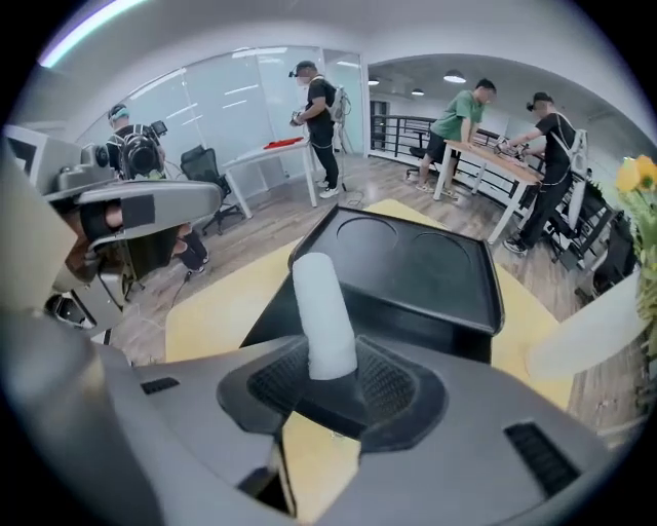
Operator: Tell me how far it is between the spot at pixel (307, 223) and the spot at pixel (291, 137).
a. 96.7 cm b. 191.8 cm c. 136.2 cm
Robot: b
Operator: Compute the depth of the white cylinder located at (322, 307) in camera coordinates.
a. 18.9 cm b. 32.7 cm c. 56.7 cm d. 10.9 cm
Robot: d
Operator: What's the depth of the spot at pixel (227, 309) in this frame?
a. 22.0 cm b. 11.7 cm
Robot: a
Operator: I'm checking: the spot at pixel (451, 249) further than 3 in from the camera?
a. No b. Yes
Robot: b
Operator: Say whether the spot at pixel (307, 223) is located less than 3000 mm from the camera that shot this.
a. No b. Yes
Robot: b
